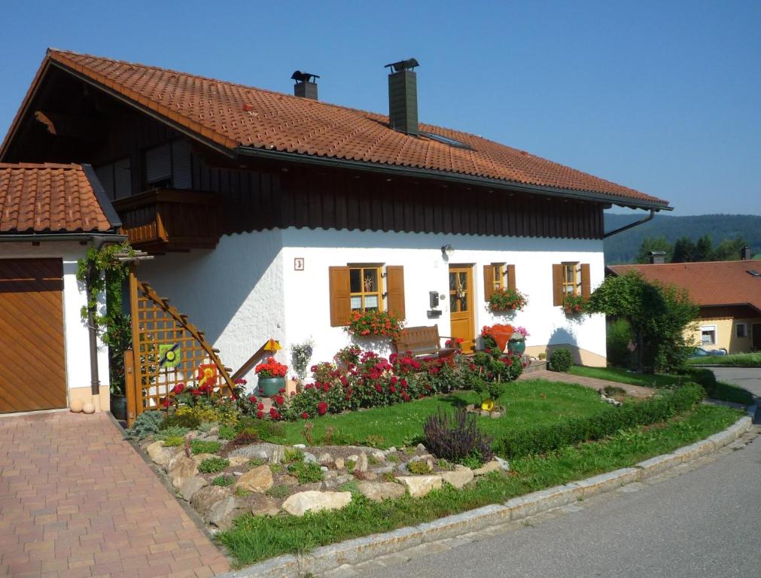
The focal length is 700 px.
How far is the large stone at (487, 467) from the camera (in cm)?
741.8
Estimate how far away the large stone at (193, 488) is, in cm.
657.0
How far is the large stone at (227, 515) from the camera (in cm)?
594.5
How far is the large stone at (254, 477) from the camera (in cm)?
655.5
